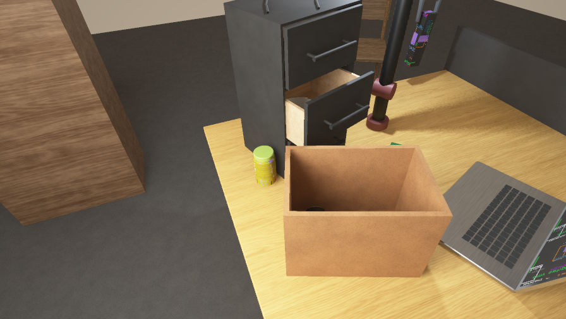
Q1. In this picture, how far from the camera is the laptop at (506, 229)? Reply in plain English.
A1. The distance from the camera to the laptop at (506, 229) comes out to 75.5 cm.

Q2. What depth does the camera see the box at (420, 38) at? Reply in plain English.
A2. From the viewpoint of this photo, the box at (420, 38) is 114.7 cm away.

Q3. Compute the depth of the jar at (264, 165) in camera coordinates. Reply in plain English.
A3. The jar at (264, 165) has a depth from the camera of 84.8 cm.

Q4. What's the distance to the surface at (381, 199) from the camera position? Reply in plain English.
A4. The camera sees the surface at (381, 199) at a depth of 79.7 cm.

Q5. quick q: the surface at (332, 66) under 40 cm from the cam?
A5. Nope.

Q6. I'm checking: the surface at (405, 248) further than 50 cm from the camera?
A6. Yep.

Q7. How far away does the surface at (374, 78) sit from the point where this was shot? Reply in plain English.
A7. The surface at (374, 78) lies at roughly 273.3 cm from the camera.

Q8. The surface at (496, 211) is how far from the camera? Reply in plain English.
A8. From the lens, the surface at (496, 211) is about 79.6 cm away.

